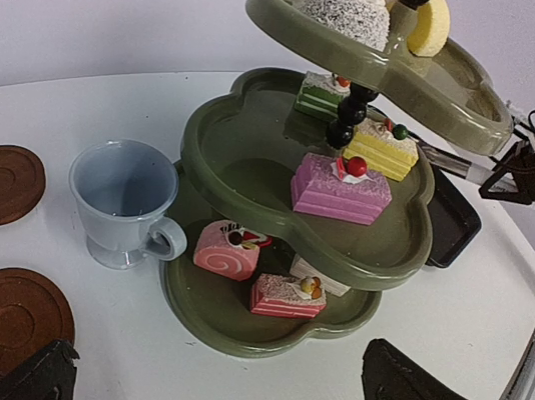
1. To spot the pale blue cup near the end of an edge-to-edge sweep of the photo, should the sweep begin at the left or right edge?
Right
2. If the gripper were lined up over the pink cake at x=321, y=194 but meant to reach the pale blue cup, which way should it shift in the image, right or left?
Left
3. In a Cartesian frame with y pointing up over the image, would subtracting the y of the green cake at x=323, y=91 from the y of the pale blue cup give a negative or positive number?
Negative
